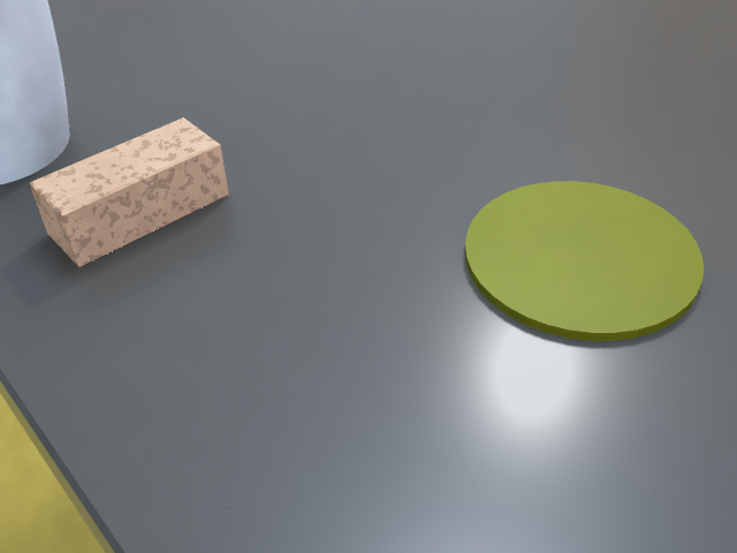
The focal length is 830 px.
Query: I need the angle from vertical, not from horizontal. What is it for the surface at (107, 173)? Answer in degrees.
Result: 90
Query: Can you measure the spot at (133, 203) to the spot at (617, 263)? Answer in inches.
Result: 7.3
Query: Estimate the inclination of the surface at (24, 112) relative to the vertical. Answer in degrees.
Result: 6
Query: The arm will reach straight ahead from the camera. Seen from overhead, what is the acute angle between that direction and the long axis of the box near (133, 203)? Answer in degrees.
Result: 50
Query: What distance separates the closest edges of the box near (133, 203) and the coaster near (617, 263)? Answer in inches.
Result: 4.0
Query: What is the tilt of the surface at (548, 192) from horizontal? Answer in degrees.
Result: 0
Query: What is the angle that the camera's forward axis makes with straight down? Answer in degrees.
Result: 48
